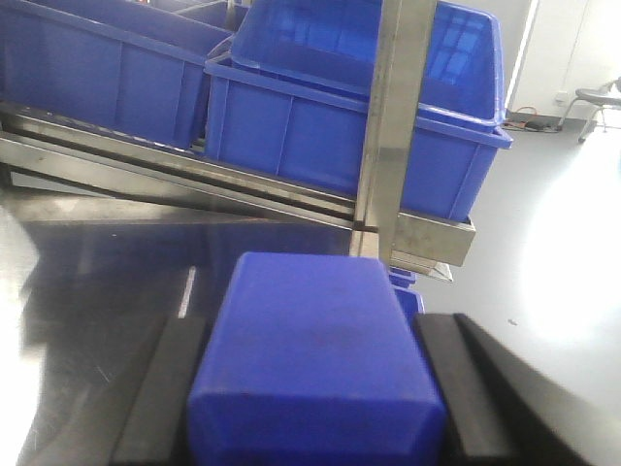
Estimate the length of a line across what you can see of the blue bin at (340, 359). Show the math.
Actual span ≈ 3.8 cm
Edge pixels: (203, 359), (424, 359)
Span in pixels = 424 - 203 = 221 px
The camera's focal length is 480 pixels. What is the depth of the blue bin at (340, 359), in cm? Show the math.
Depth = focal length · actual span / span in pixels = 480 · 3.8 / 221 = 8.3 cm
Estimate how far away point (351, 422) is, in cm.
7.4
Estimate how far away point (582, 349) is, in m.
1.76
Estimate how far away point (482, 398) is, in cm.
8.2
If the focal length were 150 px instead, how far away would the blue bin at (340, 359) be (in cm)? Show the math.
Depth = focal length · actual span / span in pixels = 150 · 3.8 / 221 = 2.6 cm
